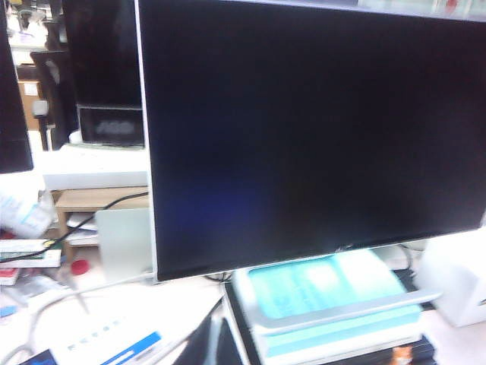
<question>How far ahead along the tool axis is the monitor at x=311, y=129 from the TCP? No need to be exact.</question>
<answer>About 0.31 metres.</answer>
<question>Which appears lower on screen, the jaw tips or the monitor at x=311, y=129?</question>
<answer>The jaw tips.</answer>
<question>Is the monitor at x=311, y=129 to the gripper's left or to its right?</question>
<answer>Right.</answer>
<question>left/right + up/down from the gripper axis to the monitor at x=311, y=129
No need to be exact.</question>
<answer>0.08 metres to the right / 0.06 metres down.</answer>
